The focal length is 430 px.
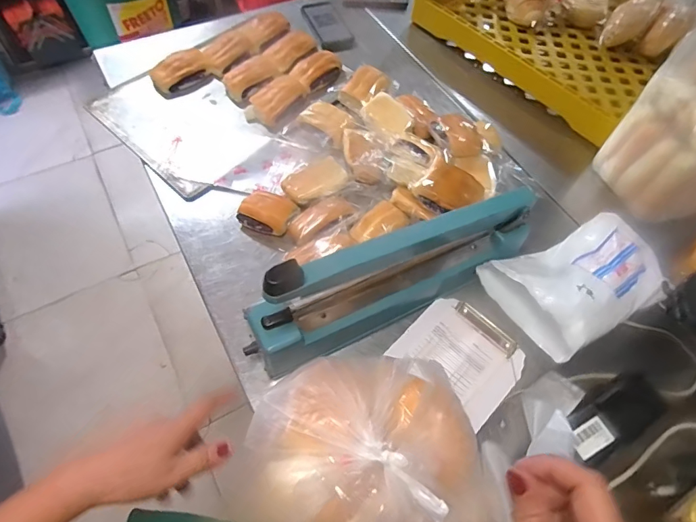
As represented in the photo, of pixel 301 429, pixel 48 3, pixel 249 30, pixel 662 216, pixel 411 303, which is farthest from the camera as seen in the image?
pixel 48 3

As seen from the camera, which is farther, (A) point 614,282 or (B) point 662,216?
(B) point 662,216

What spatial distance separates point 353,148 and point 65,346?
1.150 meters

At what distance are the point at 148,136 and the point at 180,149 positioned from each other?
0.074 m

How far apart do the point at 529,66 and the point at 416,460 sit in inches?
31.84

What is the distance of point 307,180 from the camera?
2.352 ft

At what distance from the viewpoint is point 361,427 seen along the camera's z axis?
37.0 centimetres

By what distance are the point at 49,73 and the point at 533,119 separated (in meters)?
1.860

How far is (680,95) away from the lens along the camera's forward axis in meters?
0.640

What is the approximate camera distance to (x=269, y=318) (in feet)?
1.721

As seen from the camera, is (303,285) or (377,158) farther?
(377,158)

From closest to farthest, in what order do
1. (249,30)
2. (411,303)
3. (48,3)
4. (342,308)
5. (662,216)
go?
(342,308)
(411,303)
(662,216)
(249,30)
(48,3)

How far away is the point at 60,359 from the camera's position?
1.324 m

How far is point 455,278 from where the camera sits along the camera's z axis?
2.091ft

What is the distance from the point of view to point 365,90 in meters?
0.831

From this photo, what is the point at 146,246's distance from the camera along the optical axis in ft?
4.798

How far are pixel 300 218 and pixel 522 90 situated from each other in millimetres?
572

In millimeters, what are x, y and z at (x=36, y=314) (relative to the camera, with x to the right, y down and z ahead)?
(-947, 164, 1313)

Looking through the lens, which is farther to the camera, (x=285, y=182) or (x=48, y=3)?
(x=48, y=3)

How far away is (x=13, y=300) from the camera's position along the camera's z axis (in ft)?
4.767

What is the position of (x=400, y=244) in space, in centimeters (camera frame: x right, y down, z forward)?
(6.3, -2.0, 52.2)

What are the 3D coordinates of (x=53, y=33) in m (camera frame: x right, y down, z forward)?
(-1.142, -0.880, 1.671)

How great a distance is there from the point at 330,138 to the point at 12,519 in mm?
646
